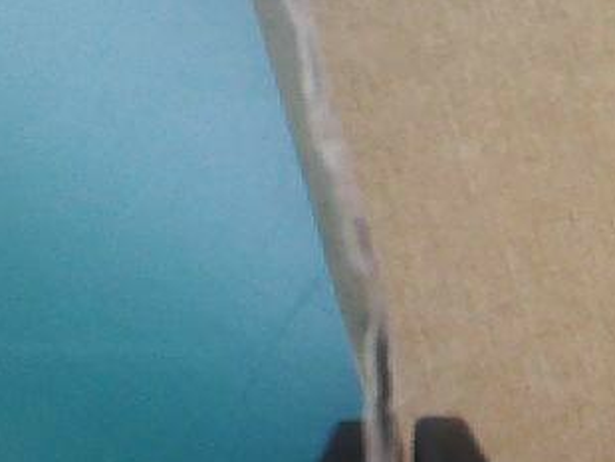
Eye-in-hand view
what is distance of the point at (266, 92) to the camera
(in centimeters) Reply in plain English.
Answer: From where the picture was taken, the point at (266, 92) is about 31.2 cm away.
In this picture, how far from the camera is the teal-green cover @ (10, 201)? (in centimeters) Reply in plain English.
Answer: In camera coordinates, the teal-green cover @ (10, 201) has a depth of 32.1 cm.
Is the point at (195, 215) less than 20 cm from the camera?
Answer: no
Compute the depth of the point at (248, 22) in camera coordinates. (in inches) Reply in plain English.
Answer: The range from the camera to the point at (248, 22) is 12.5 in.
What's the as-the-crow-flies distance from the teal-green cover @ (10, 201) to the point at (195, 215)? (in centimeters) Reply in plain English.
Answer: Measured point to point, the teal-green cover @ (10, 201) and the point at (195, 215) are 5.9 cm apart.
